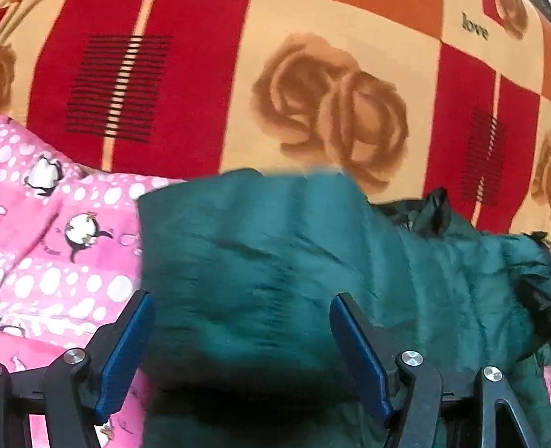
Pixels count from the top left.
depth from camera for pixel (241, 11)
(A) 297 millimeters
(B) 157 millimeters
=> A
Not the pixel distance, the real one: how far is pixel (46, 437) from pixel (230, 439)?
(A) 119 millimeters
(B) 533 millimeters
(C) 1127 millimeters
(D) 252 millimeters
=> A
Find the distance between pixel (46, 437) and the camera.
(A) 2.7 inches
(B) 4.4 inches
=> B
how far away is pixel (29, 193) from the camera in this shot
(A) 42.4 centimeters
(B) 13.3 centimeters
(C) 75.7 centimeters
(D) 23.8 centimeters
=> D
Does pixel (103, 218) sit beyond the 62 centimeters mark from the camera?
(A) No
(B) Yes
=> A
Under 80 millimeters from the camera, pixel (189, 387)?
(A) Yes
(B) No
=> B
